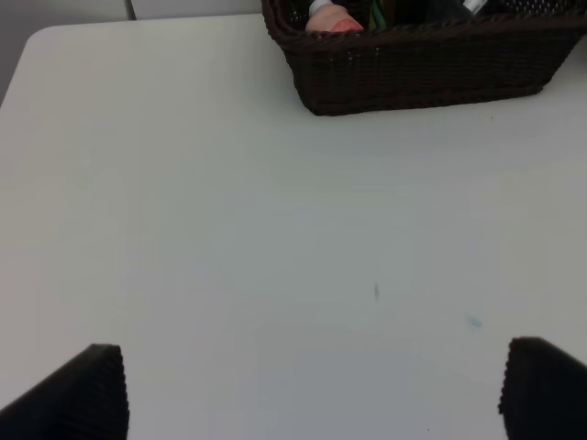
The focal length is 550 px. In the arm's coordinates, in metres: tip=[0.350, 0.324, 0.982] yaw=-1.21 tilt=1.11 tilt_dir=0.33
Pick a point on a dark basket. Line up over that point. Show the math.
Dark basket: at (421, 63)
Going straight down, the gripper lands: below the image
Offset right in the image ≈ 0.109 m
Offset up in the image ≈ 0.339 m
Image right, in the arm's axes = (cos(yaw), sin(yaw)) = (cos(-1.21), sin(-1.21)) = (0.353, -0.936)
Image up, in the arm's axes = (-sin(yaw), cos(yaw)) = (0.936, 0.353)
Move = offset right * image right + offset up * image up = 0.109 * (0.353, -0.936) + 0.339 * (0.936, 0.353) = (0.356, 0.018) m
Goal = tip + move = (0.350, 0.324) + (0.356, 0.018) = (0.706, 0.342) m
Distance to move = sqrt(0.356^2 + 0.018^2) = 0.356 m
Lined up already (within 0.02 m)? 0.356 >= 0.02, so no
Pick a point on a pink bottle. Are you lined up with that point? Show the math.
Pink bottle: at (333, 19)
Going straight down, the gripper lands: below the image
Offset right in the image ≈ 0.038 m
Offset up in the image ≈ 0.393 m
Image right, in the arm's axes = (cos(yaw), sin(yaw)) = (cos(-1.21), sin(-1.21)) = (0.353, -0.936)
Image up, in the arm's axes = (-sin(yaw), cos(yaw)) = (0.936, 0.353)
Move = offset right * image right + offset up * image up = 0.038 * (0.353, -0.936) + 0.393 * (0.936, 0.353) = (0.381, 0.103) m
Goal = tip + move = (0.350, 0.324) + (0.381, 0.103) = (0.731, 0.427) m
Distance to move = sqrt(0.381^2 + 0.103^2) = 0.395 m
Lined up (within 0.02 m)? 0.395 >= 0.02, so no
